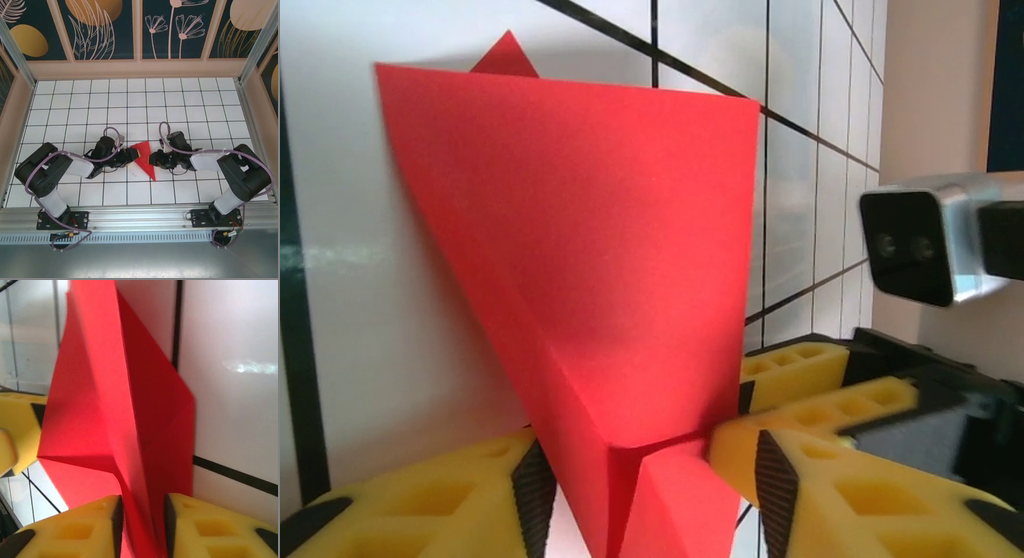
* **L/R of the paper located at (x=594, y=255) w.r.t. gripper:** Left
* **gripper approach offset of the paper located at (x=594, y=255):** 1.5 cm
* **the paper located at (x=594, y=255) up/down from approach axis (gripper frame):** Up by 3.6 cm
